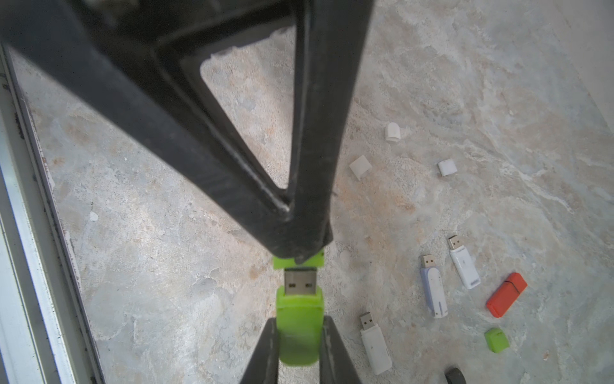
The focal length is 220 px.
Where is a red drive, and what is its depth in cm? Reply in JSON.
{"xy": [512, 287], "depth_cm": 24.4}
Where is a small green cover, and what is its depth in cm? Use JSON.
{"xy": [497, 341], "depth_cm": 23.0}
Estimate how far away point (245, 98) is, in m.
0.240
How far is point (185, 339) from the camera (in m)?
0.187
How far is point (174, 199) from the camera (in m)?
0.207
